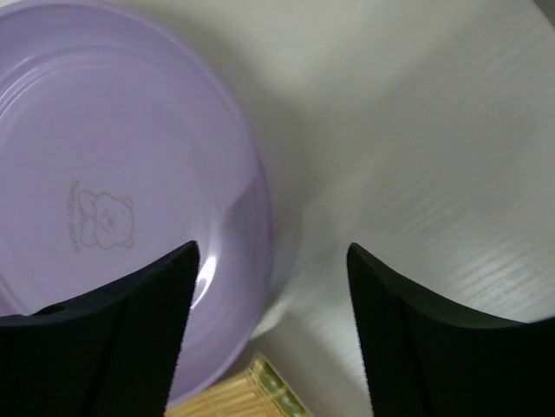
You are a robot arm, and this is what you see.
[request] Which object has the greater depth, the spot at (238, 321) or the spot at (132, 374)?
[reply] spot at (238, 321)
[request] What's the camera depth reading for the spot at (228, 258)? (in mm) A rough figure will do.
[reply] 167
[request] Estimate the distance between the camera and the spot at (467, 38). (in mm) A rough figure will do.
[reply] 141
[request] Camera distance of the spot at (535, 142)? (in mm) A rough figure will do.
[reply] 143
[request] Tell me the distance from the camera to the spot at (245, 257). (in mm) A rough figure will do.
[reply] 161
[request] The spot at (517, 40) is less than 60mm from camera, true?
[reply] Nope.
